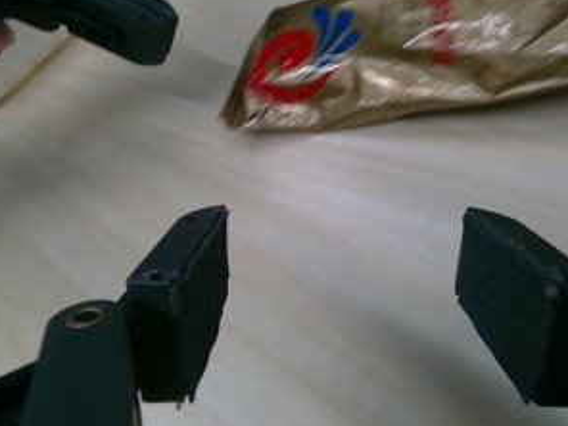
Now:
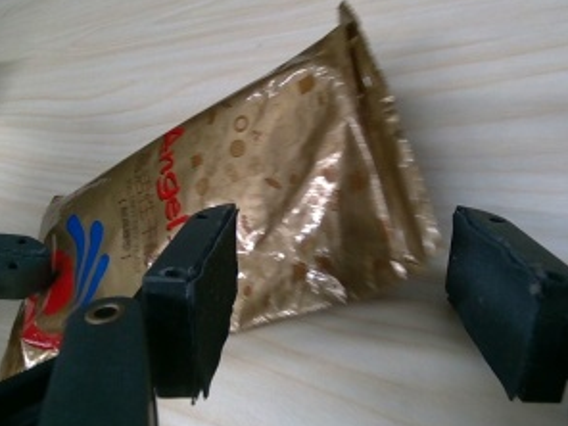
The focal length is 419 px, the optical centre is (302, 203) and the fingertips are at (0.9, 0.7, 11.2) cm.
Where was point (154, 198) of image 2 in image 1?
[419, 3]
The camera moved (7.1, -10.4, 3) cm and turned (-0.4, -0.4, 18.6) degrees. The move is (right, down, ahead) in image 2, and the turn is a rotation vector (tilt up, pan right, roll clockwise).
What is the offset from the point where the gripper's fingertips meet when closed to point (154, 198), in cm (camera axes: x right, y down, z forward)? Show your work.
Same point in image 1: (419, 3)
Lens distortion: small
With the camera's turn undone = (419, 3) rotated by (0.4, 0.4, -18.6) degrees = (352, -28)
Disparity in y = -28 - 198 = -226 px
Pixels from centre = -28 - 203 = -231 px
Depth = (focal length × move down - pixels from centre × move ahead) / disparity = (419 × (-10.4) - (-231) × 3) / (-226) = (-4357.6 - (-693)) / (-226) = -3664.6 / (-226) = 16.2 cm
Right of the camera = (x - centre x) × depth / focal length = (154 - 302) × 16.2 / 419 = -5.7 cm
Down from the camera = (y - centre y) × depth / focal length = (198 - 203) × 16.2 / 419 = -0.2 cm
Offset = (right, down, depth) - fingertips = (-5.7, -0.2, 16.2) - (0.9, 0.7, 11.2) = (-6.6, -0.9, 5.0) cm
If I closed now, would that point be between the fingertips? no
